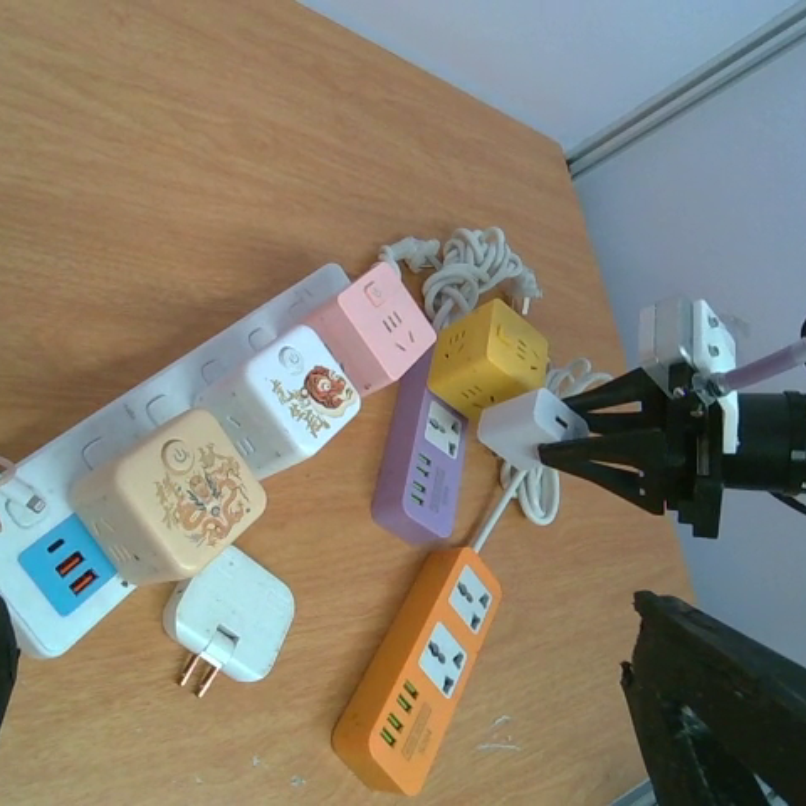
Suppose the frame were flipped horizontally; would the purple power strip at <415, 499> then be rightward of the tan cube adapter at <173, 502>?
No.
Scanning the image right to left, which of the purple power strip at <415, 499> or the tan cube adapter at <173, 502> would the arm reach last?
The tan cube adapter.
